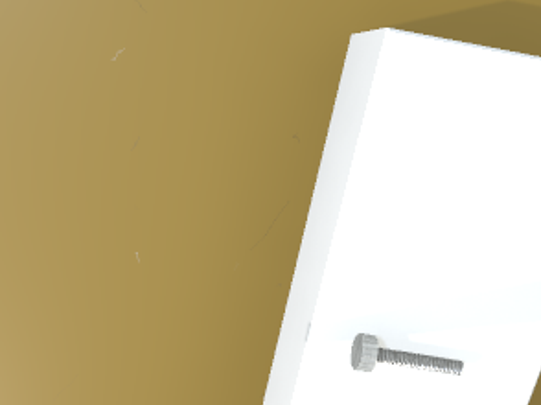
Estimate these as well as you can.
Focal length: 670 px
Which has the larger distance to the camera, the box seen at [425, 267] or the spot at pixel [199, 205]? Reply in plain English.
The spot at pixel [199, 205] lies farther out.
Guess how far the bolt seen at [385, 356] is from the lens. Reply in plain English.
Around 17.2 centimeters.
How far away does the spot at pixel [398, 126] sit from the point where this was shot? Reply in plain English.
16.7 centimeters, roughly.
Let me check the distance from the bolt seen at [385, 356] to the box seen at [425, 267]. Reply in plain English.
Just about 2.5 centimeters.
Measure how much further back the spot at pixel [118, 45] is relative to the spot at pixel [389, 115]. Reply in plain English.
My estimate is 2.6 centimeters.
